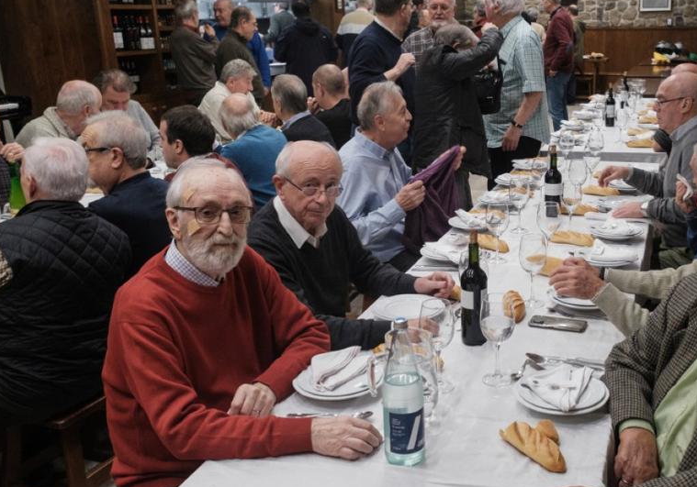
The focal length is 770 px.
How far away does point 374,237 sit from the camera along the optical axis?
3243 mm

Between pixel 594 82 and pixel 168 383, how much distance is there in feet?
42.7

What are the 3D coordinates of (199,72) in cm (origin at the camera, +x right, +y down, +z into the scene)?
(-142, -164, 762)

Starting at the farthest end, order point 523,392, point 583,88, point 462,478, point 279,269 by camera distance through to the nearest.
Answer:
point 583,88 > point 279,269 > point 523,392 > point 462,478

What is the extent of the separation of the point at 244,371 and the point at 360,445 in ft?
1.93

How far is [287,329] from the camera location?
213cm

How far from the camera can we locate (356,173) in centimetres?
340

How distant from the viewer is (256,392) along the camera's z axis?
174 cm

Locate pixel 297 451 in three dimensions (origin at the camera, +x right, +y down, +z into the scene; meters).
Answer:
(-0.10, 0.42, 1.55)

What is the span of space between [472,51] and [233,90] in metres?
2.02

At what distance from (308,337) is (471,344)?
0.44 metres

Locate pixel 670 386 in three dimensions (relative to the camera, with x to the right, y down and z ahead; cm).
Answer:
(74, 33, 170)

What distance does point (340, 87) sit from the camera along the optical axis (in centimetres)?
499

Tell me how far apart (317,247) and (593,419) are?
3.80ft

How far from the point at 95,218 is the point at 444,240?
4.04ft

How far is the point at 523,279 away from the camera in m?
2.55

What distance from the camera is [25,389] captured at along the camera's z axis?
2.55m

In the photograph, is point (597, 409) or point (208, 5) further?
point (208, 5)

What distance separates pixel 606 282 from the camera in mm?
2281

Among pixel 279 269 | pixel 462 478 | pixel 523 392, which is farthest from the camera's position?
pixel 279 269

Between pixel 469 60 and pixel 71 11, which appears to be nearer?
pixel 469 60

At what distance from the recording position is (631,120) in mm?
6092

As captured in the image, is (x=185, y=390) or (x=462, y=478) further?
(x=185, y=390)
